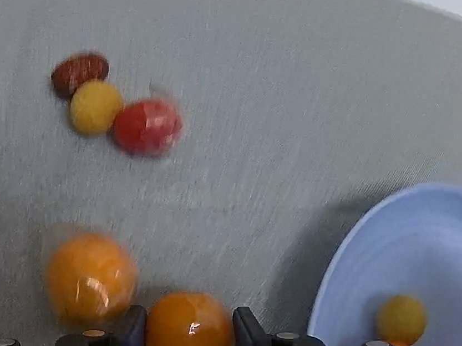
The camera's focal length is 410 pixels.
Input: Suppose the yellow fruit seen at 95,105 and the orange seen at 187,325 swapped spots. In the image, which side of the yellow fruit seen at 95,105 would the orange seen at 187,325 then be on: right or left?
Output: left
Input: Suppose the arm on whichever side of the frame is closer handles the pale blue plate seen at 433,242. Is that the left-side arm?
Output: no
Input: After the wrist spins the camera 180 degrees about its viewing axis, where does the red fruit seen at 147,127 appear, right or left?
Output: right
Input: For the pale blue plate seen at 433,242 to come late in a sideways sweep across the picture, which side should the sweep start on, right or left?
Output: left
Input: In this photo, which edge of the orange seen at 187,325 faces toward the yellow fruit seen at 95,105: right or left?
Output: left
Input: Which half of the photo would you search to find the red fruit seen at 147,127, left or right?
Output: left
